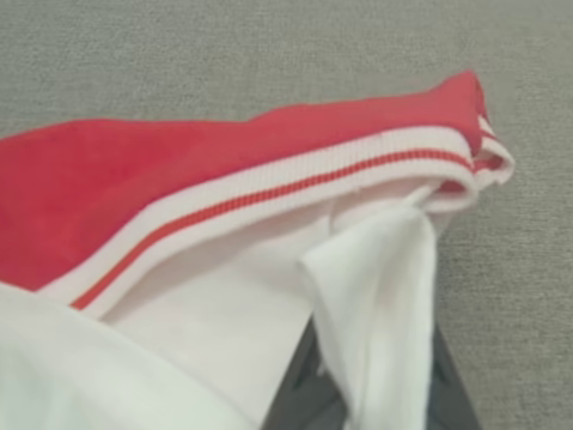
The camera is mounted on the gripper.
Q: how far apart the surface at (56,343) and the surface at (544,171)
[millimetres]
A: Roughly 156 mm.
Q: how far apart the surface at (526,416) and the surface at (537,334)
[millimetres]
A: Roughly 24 mm.
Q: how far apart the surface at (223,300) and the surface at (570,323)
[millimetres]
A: Roughly 92 mm.
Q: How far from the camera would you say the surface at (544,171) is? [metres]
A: It's about 0.193 m away.
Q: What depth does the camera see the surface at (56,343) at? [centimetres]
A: It's 12.0 cm away.
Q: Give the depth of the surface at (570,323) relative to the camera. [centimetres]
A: Somewhere near 15.0 cm.
